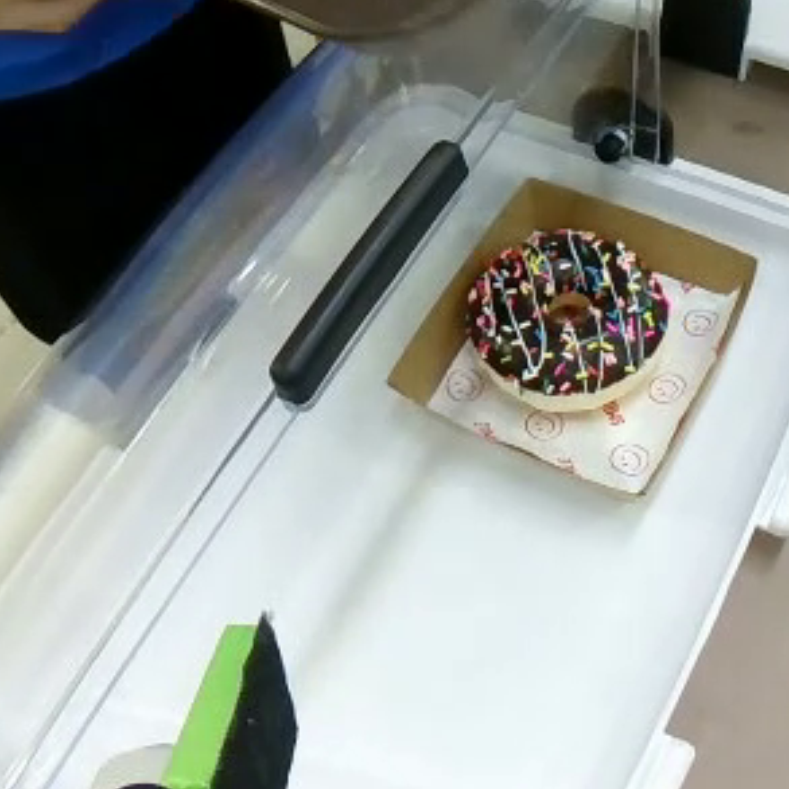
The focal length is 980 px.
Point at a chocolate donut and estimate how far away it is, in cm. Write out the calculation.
Pixel: (566, 313)
Edges: (485, 368), (648, 273)
Span in the image = sqrt((648 - 485)**2 + (368 - 273)**2) = 189 px
Actual span ~ 8.9 cm
Distance = focal length * actual span / span in the image = 980 * 8.9 / 189 = 46.1 cm
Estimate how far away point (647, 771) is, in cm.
34.8
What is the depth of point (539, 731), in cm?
37.8
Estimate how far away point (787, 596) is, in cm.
41.0
